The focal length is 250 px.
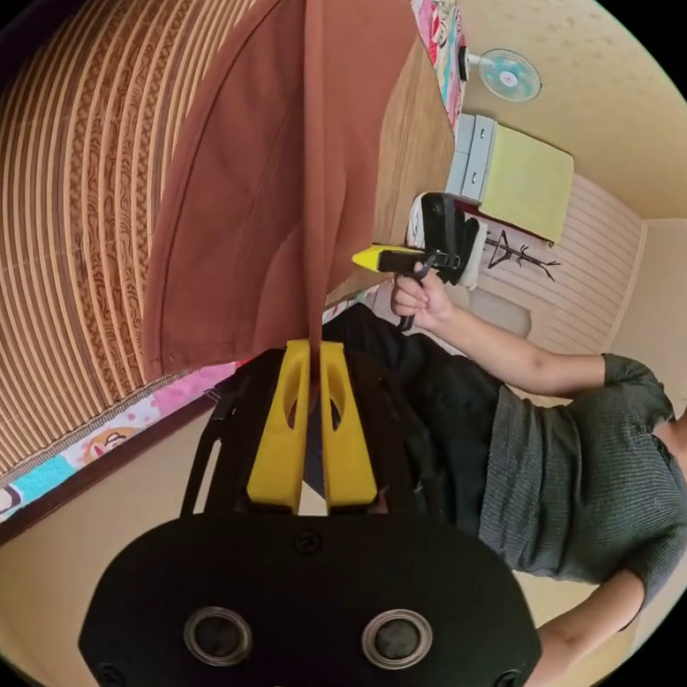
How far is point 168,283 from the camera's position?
0.22 meters

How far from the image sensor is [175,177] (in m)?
0.17

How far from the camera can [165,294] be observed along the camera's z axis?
21.9 centimetres

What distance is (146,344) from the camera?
0.718 feet

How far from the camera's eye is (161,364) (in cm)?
24.2

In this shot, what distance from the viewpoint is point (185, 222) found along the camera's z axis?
7.79 inches

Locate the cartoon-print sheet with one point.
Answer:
[103,436]

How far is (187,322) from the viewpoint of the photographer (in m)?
0.25
